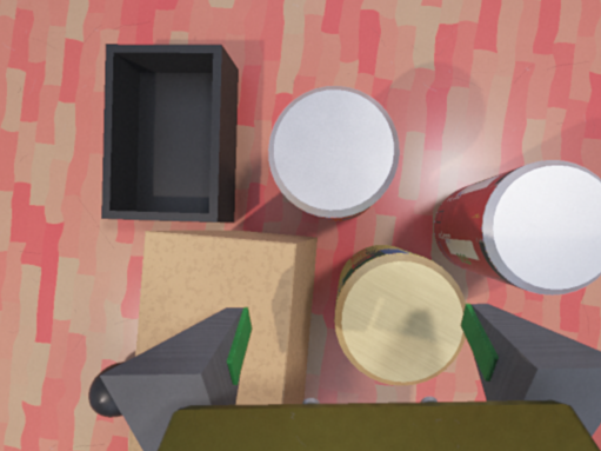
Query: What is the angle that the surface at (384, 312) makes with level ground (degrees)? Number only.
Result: 0
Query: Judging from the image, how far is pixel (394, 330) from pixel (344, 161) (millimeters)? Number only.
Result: 96
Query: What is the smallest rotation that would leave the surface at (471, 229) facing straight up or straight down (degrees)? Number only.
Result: 90
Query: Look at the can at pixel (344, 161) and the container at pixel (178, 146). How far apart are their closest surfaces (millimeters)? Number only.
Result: 55
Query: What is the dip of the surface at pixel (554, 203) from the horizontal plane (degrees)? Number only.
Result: 0
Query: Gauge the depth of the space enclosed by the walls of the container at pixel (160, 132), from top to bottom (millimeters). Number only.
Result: 33
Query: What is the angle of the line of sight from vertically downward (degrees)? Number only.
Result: 8
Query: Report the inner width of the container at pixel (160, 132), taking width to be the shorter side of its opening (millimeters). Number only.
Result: 80
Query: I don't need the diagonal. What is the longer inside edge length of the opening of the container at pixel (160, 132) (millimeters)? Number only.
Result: 124
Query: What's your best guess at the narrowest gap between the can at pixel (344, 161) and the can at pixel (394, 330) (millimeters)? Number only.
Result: 27
